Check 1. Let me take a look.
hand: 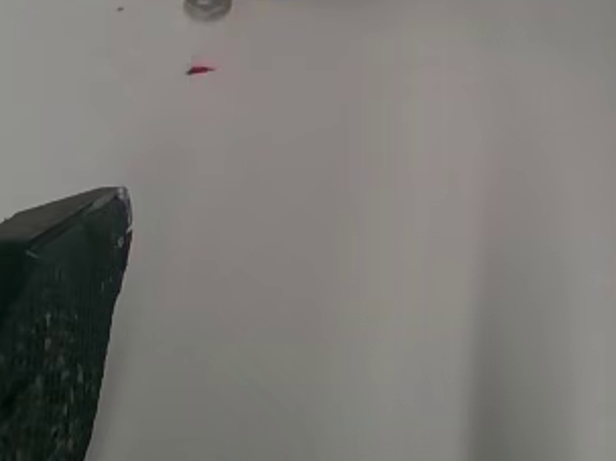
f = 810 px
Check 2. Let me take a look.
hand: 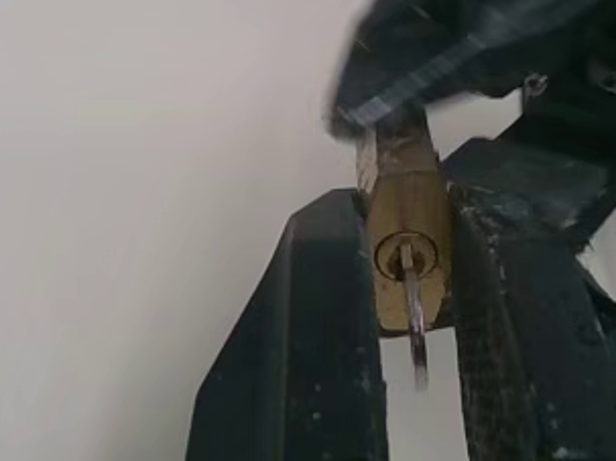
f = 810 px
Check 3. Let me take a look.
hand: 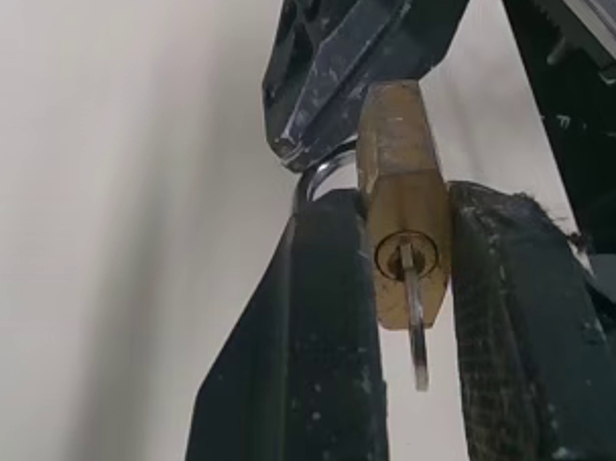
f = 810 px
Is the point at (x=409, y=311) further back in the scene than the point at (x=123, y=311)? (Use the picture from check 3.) No.
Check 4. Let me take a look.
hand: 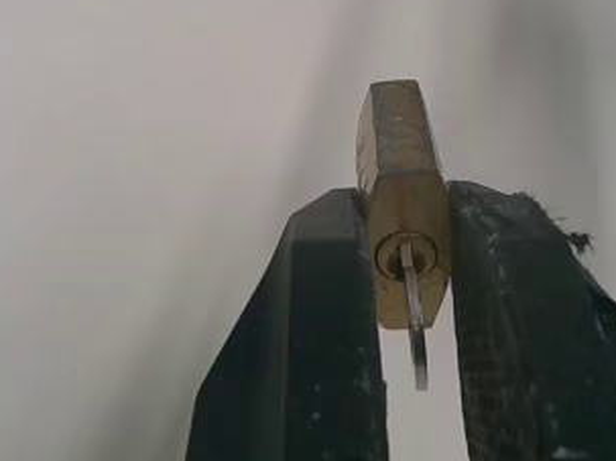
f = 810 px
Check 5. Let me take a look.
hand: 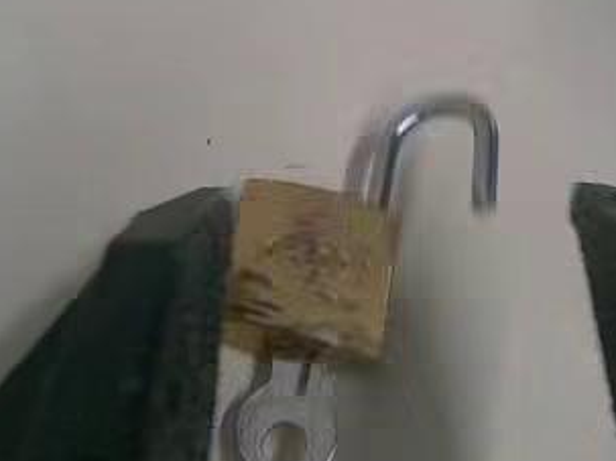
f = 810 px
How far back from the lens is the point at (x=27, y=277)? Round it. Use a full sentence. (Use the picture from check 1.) The point at (x=27, y=277) sits 7 centimeters from the camera.
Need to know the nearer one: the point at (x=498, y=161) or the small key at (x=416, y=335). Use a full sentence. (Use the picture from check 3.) Of the small key at (x=416, y=335) and the point at (x=498, y=161), the one nearer the lens is the small key at (x=416, y=335).
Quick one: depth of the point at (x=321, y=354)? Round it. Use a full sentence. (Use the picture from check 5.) Looking through the camera, the point at (x=321, y=354) is about 11 centimeters away.
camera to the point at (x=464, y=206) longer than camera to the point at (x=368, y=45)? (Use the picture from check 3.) No.
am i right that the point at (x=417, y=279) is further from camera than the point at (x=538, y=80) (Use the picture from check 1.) No.
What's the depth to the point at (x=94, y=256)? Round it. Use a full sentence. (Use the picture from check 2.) The estimated depth of the point at (x=94, y=256) from the camera is 29 centimeters.
